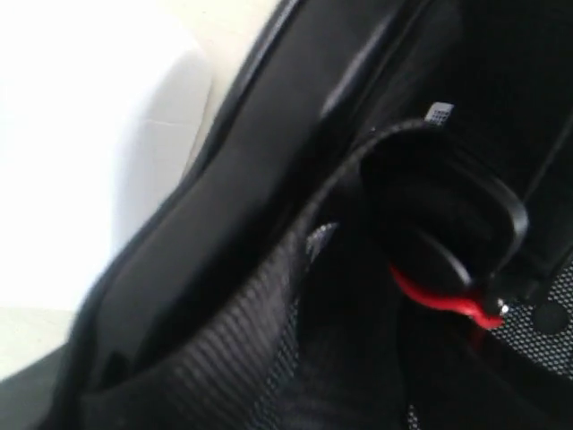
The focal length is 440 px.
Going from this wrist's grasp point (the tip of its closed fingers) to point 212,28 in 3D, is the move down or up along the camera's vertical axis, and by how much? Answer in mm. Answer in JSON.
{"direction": "up", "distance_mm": 106}

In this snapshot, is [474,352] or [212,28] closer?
[474,352]

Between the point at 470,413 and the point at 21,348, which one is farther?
the point at 21,348

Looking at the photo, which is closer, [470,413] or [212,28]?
[470,413]

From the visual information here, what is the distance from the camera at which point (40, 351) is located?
8.88 inches

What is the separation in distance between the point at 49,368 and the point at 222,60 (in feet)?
0.496

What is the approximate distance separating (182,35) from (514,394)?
18.0 centimetres

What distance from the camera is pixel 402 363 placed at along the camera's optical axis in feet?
0.390

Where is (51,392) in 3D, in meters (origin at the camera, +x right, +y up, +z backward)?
(-0.036, -0.030, -0.069)

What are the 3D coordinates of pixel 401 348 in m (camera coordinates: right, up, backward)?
(0.031, -0.041, -0.119)

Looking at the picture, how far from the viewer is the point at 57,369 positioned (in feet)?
0.249

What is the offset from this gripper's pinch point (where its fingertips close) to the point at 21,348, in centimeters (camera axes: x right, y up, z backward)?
(-13.3, -4.6, -10.6)

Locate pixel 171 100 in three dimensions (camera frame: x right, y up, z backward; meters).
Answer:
(-0.050, 0.041, -0.193)

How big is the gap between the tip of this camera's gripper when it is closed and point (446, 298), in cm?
4.3

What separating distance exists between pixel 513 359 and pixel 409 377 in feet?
0.120

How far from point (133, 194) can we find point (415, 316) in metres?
0.138

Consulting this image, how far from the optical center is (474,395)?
0.081 m

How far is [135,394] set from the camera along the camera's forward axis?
0.210 ft

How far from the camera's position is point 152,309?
7.3cm

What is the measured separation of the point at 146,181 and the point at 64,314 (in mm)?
84

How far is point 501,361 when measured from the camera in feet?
0.264

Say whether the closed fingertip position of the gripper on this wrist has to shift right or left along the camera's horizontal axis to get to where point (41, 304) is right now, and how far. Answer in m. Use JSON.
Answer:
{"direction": "left", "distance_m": 0.119}

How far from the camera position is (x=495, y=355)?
0.271ft

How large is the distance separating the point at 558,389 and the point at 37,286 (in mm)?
219

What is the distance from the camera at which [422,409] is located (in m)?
0.106
